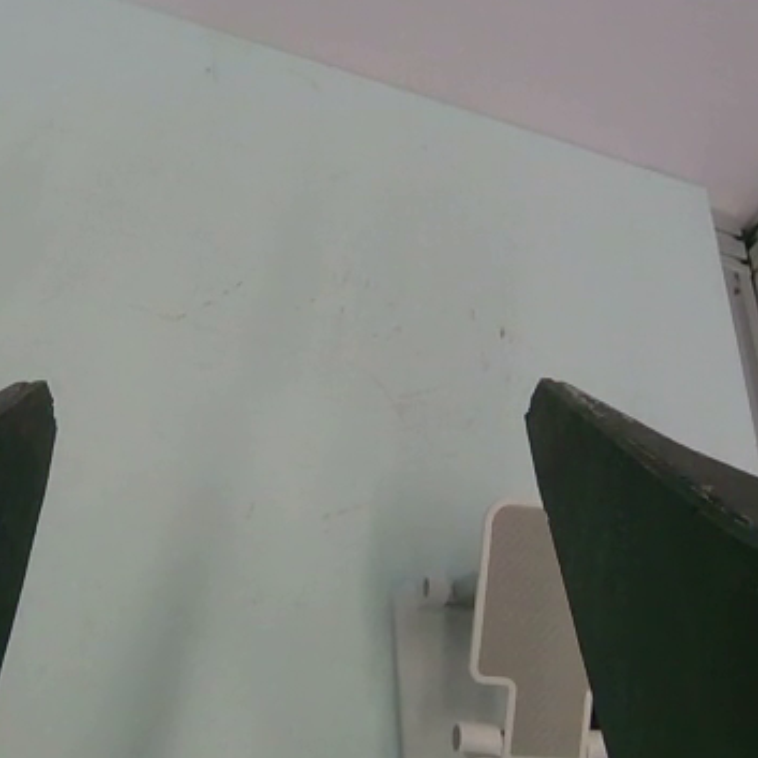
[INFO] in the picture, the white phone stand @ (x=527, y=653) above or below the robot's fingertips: below
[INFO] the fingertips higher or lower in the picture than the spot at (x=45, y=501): higher
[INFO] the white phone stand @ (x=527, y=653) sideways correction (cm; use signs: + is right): +8.7
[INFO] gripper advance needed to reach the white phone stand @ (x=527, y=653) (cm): 1.4
